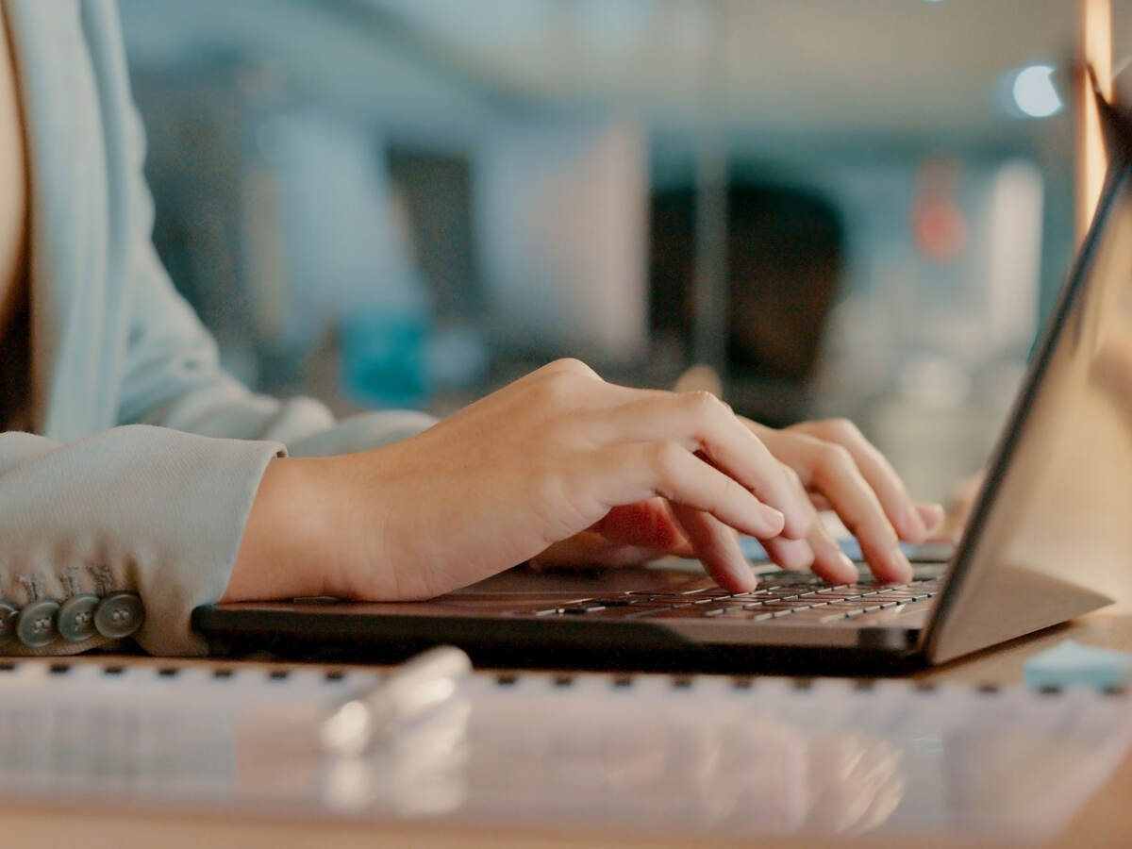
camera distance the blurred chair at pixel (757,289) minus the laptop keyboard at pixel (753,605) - 2.2 metres.
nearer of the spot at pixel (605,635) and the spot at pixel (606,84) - The spot at pixel (605,635).
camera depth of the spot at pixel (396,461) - 0.6 metres.
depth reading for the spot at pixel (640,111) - 2.8 metres.
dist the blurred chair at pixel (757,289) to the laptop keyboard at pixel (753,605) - 2.2 metres.
